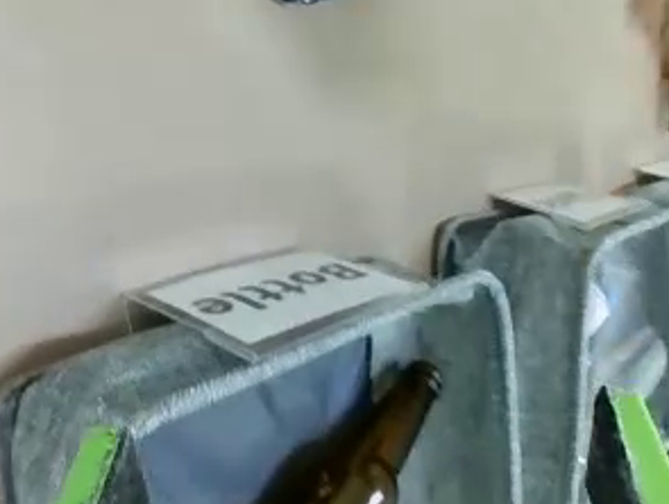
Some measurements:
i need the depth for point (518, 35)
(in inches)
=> 25.7in
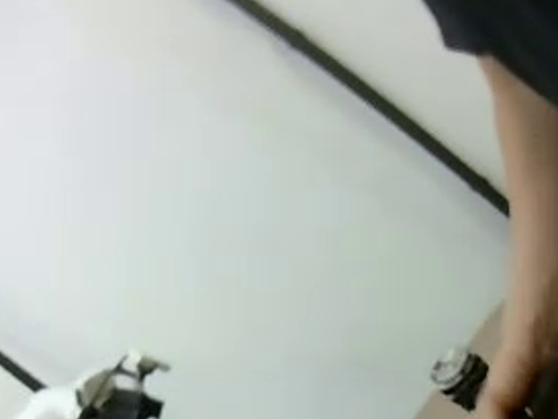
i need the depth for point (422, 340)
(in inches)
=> 60.0in
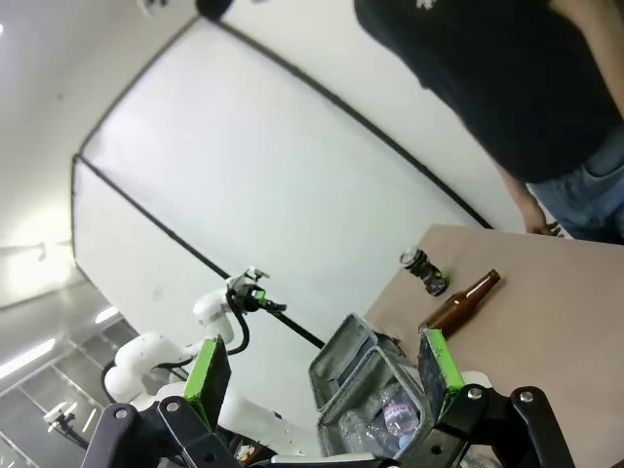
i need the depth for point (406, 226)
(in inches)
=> 60.5in
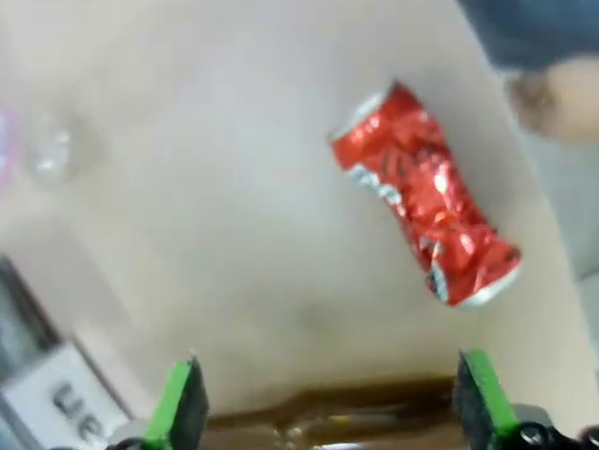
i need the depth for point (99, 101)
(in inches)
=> 10.8in
